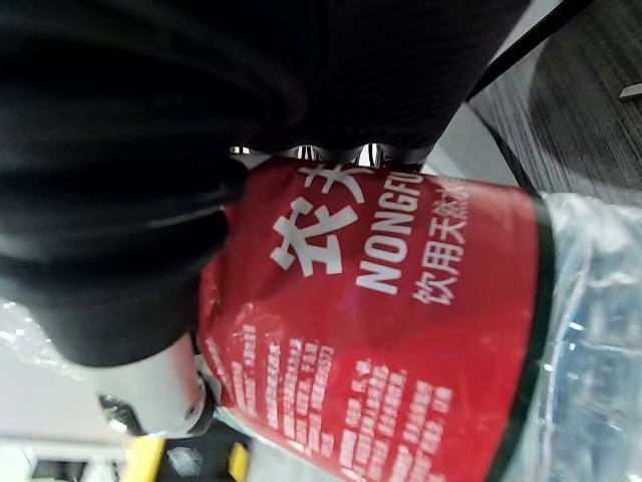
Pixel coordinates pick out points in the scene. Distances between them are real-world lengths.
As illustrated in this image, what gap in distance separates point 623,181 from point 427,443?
639 millimetres

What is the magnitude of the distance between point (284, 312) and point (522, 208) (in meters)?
0.061

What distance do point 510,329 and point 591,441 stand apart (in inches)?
1.03

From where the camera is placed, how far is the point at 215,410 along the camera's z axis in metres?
0.087

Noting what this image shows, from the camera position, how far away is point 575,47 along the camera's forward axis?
59.6cm

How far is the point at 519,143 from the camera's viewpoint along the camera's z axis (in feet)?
2.103

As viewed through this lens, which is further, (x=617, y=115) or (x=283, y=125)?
(x=617, y=115)

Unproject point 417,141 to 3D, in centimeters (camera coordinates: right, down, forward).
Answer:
(2.8, -3.0, 8.0)

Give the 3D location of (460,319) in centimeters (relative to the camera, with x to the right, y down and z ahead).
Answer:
(3.2, 1.4, 6.4)

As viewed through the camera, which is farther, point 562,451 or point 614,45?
point 614,45

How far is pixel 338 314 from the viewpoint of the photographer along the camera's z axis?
6.8cm

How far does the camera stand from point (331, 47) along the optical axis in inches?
1.93

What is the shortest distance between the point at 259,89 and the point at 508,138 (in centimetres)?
79.1

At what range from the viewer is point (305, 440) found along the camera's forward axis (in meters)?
0.075

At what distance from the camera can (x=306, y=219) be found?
74 millimetres

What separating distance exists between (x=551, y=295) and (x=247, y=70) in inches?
2.81

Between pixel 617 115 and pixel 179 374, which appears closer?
pixel 179 374

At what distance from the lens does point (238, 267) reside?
7.5 centimetres

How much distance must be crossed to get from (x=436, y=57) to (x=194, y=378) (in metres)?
0.086

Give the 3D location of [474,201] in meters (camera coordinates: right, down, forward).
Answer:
(0.039, -0.013, 0.072)

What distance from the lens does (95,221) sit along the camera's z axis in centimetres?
4.4
